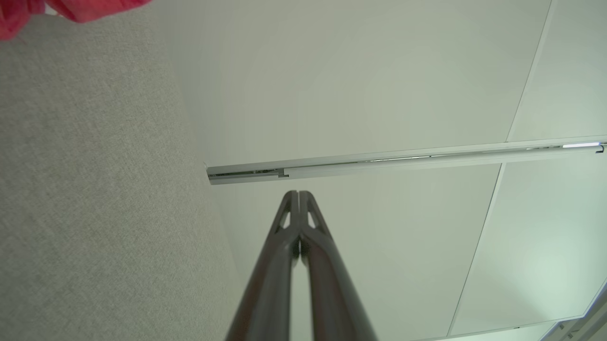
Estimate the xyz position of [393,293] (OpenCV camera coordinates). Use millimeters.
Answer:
(428, 533, 1105)

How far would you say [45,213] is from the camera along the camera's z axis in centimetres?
13.5

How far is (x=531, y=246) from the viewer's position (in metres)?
1.028

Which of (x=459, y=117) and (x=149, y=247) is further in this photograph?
(x=459, y=117)

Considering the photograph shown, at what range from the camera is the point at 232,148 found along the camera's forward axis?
28.85 inches

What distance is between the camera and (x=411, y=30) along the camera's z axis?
60.8 centimetres

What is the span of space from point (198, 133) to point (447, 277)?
1.220m

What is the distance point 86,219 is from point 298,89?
1.956 feet

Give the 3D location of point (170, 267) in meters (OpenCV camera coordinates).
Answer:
(-0.152, 0.098, 0.262)

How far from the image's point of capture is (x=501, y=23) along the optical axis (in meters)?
0.610

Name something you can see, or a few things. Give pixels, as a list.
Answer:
- garment (71, 9)

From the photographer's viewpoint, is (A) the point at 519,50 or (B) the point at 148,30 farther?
(A) the point at 519,50

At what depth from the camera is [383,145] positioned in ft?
2.503

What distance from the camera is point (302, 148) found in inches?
29.49

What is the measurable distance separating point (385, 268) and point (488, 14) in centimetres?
94.9

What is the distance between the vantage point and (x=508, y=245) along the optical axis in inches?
39.76

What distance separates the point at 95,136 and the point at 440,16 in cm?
78.4

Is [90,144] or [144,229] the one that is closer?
[90,144]
